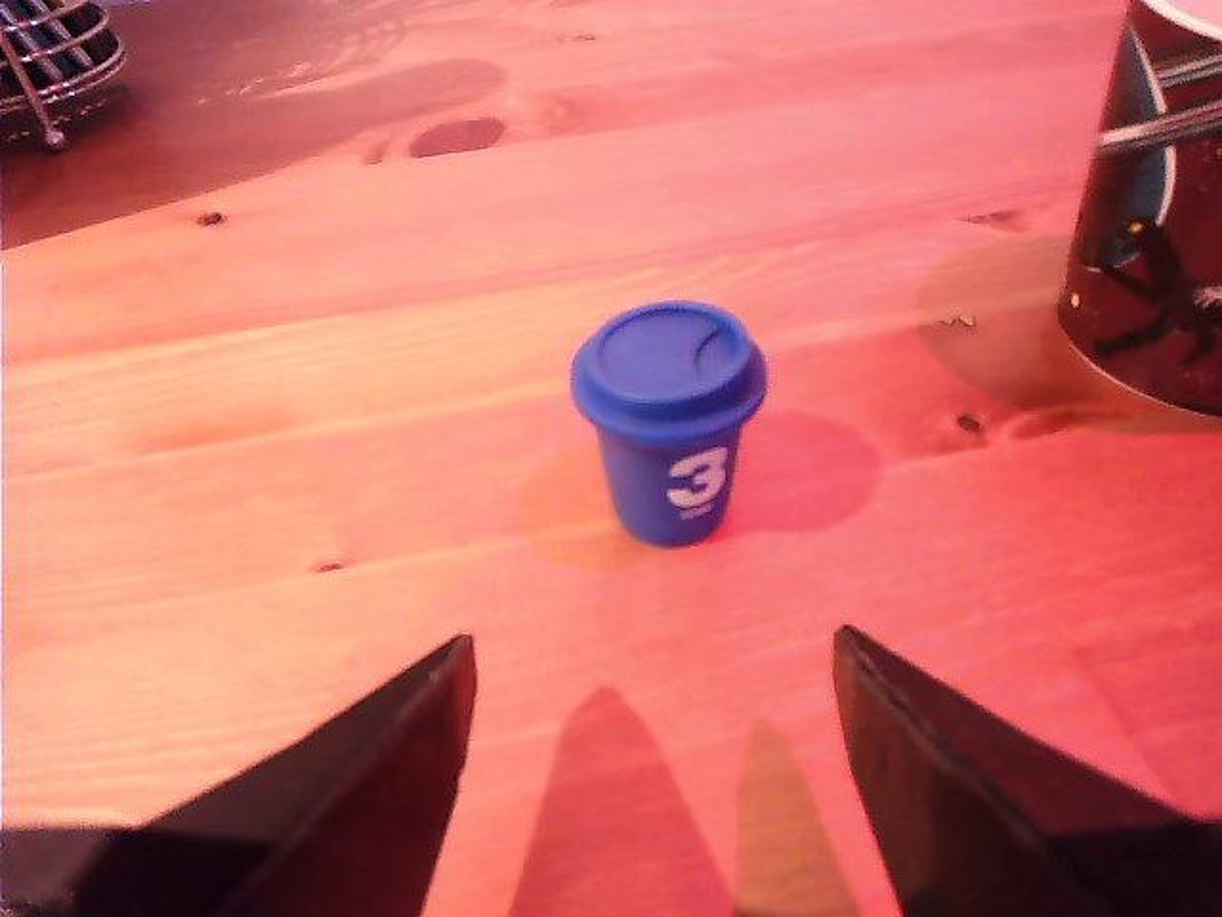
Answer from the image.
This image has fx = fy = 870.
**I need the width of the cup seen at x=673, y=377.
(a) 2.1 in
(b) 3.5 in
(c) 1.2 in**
c

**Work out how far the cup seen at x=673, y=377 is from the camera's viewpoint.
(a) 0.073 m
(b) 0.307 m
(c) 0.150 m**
c

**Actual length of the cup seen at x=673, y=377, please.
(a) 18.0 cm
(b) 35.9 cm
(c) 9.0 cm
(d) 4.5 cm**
d

